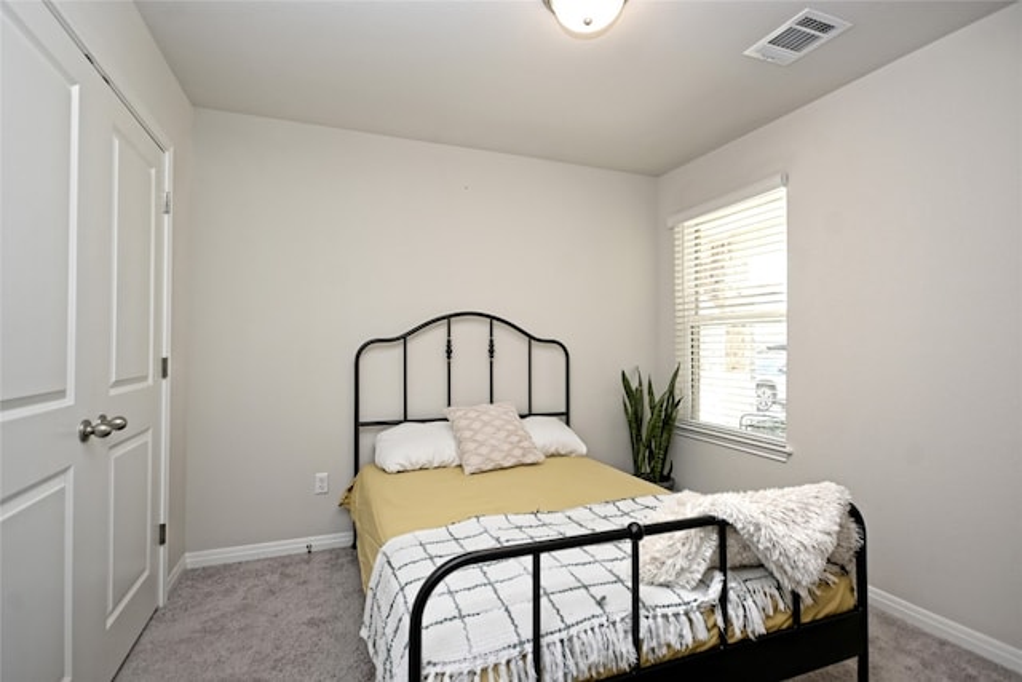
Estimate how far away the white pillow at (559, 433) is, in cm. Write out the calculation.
Endpoints: (522, 419), (587, 454)
True size ~ 44.3 cm
Size in the image = sqrt((587 - 522)**2 + (454 - 419)**2) = 74 px
Focal length ~ 500 px
Distance = focal length * true size / size in the image = 500 * 44.3 / 74 = 299.3 cm
